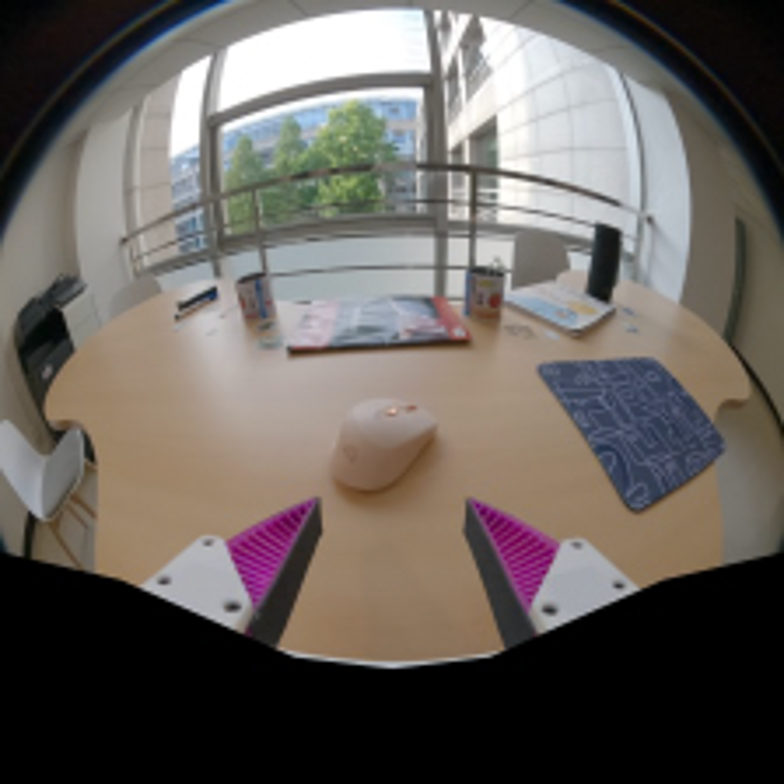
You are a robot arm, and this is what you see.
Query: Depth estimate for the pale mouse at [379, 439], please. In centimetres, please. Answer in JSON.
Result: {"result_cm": 25.6}
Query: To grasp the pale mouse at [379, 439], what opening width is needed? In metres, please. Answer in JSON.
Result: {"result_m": 0.090}
